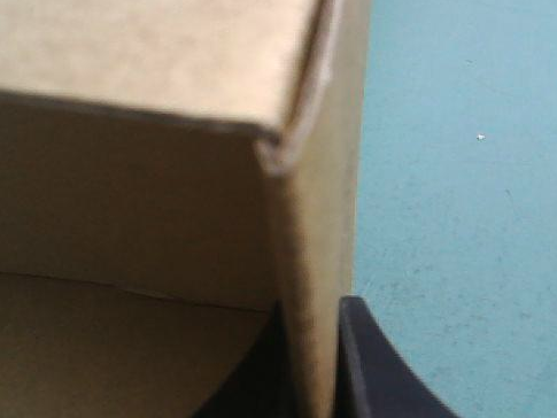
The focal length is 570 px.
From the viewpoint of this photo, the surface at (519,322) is 10 in away.
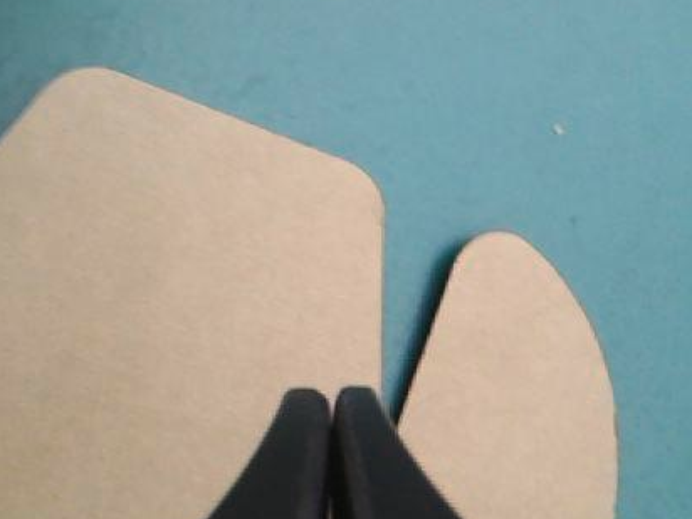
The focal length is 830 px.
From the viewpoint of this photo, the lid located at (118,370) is 11 in away.
